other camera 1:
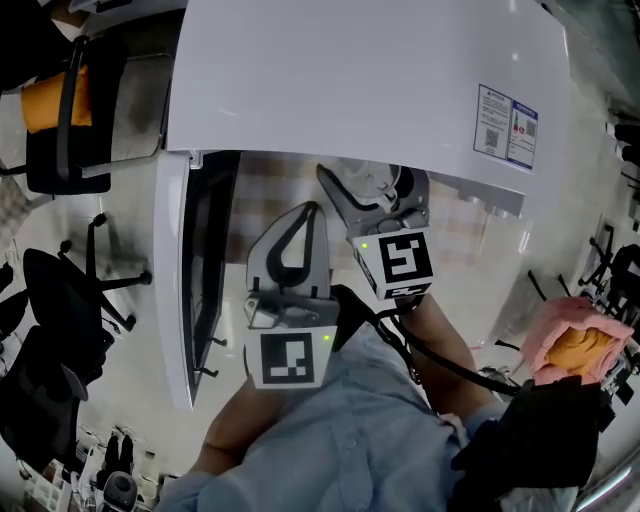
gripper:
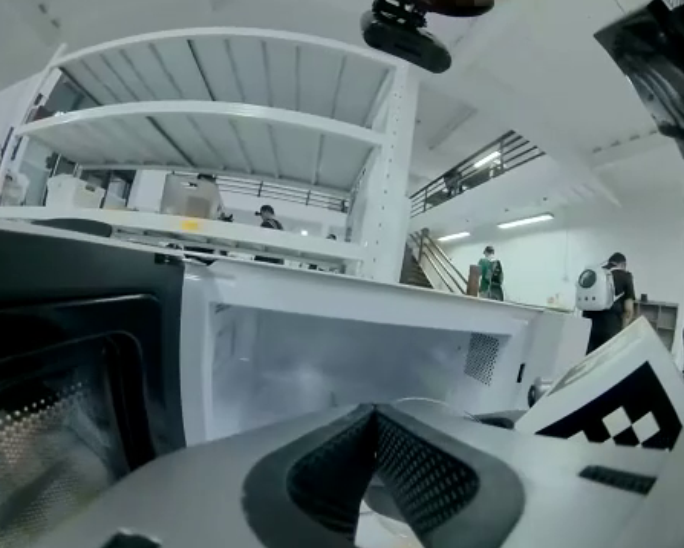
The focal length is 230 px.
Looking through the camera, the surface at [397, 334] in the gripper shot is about 433 mm away.
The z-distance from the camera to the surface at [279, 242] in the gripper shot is 691 mm.
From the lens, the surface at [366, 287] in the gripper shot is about 164 mm away.
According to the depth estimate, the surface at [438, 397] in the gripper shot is 293 mm from the camera.
